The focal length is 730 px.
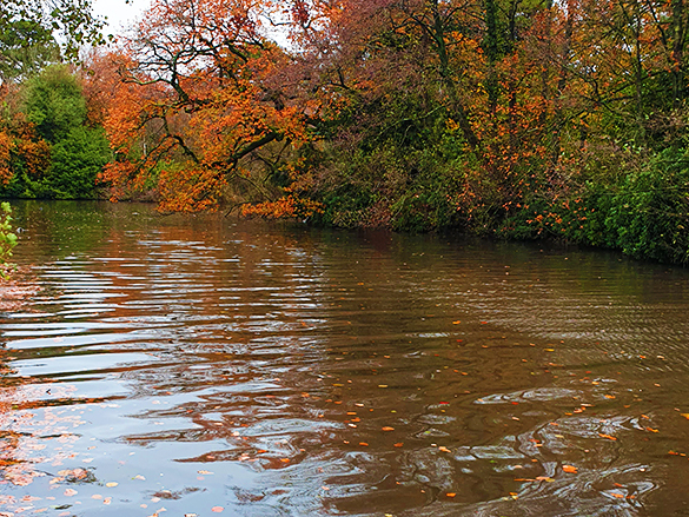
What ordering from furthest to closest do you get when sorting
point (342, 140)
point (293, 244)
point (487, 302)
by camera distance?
point (342, 140), point (293, 244), point (487, 302)

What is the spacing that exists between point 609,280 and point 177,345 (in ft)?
29.8

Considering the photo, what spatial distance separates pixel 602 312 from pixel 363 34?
15.9m

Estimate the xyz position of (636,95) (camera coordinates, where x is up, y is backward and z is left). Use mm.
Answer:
(4223, -18804, -7588)

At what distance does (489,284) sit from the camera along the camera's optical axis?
42.1ft

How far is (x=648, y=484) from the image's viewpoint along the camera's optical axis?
4.26 metres

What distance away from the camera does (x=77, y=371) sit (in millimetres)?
6475

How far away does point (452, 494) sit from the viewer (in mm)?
4109

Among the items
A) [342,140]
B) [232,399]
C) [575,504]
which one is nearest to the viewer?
[575,504]

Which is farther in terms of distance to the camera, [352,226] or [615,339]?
[352,226]

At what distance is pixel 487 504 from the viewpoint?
398cm

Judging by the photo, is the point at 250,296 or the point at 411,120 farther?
the point at 411,120

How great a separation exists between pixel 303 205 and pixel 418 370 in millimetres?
21949

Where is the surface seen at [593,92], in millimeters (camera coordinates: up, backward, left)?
(4658, -20309, -6970)

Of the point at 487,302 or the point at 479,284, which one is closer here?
the point at 487,302

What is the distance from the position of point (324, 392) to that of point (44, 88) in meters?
51.7

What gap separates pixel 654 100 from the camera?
1997cm

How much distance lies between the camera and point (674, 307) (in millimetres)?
10567

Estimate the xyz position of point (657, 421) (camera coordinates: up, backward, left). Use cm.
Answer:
(-121, -539, -233)

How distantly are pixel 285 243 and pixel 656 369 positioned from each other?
51.2 ft

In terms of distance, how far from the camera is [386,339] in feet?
26.2

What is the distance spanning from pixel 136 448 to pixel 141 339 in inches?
127

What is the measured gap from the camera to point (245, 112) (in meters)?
24.6
